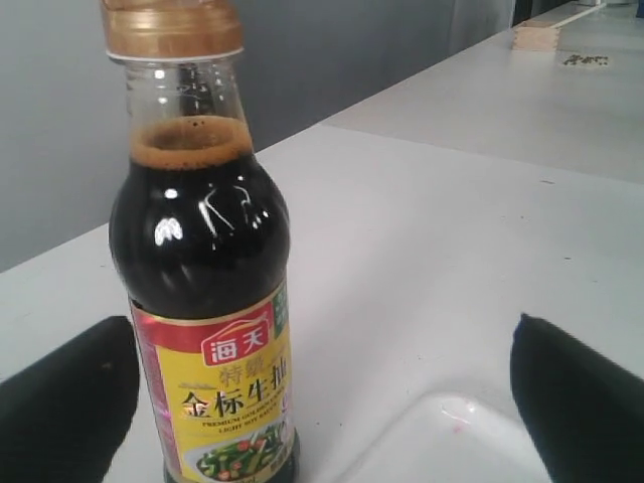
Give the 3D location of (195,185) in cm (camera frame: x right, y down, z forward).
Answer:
(-4.1, -1.1, 16.2)

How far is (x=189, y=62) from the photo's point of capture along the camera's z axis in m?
0.142

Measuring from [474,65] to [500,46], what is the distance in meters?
0.278

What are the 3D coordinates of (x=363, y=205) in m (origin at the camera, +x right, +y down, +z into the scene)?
(0.047, -0.015, 0.531)

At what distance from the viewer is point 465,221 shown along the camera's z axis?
0.498 meters

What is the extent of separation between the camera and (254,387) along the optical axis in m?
0.195

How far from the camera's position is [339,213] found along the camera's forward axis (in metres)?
0.516

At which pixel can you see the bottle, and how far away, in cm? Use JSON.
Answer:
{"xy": [202, 302], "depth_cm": 17.1}

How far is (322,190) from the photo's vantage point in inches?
22.30

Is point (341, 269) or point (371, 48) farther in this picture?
point (371, 48)

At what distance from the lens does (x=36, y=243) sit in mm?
852

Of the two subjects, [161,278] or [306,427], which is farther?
[306,427]

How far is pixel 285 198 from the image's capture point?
0.547 m

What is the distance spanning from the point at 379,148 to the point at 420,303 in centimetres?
34.0

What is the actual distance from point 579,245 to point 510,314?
0.135m

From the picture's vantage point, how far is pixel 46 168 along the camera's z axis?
824 millimetres

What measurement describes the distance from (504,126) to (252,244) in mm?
705

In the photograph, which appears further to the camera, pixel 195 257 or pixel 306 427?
pixel 306 427

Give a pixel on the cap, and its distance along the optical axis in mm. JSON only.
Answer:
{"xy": [170, 28], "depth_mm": 137}
